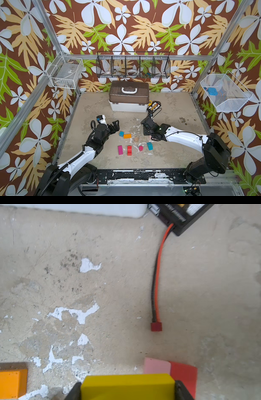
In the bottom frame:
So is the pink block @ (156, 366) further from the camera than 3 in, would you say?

yes

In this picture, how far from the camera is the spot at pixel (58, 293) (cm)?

19.8 cm

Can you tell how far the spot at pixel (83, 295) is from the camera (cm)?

19.8 cm

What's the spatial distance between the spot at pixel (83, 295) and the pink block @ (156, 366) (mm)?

126 mm

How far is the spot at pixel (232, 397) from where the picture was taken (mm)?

169 mm

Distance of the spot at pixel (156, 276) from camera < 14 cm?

no

